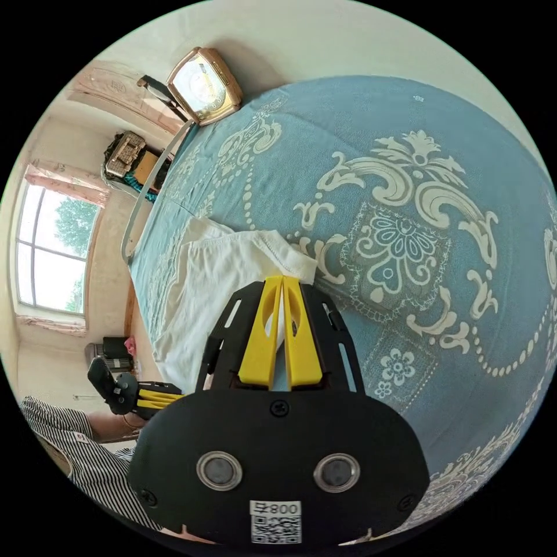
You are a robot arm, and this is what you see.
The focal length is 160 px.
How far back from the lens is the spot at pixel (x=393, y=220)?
The camera is 18.1 cm from the spot at pixel (x=393, y=220).

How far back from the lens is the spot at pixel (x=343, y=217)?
The camera is 21.7 cm from the spot at pixel (x=343, y=217).

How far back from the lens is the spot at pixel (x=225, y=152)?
The camera is 43.8 cm from the spot at pixel (x=225, y=152).

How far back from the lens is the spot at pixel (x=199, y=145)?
The camera is 61.2 cm from the spot at pixel (x=199, y=145).

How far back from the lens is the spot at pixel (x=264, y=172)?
The camera is 31.8 cm from the spot at pixel (x=264, y=172).

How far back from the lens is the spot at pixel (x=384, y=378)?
The camera is 15.3 cm from the spot at pixel (x=384, y=378).

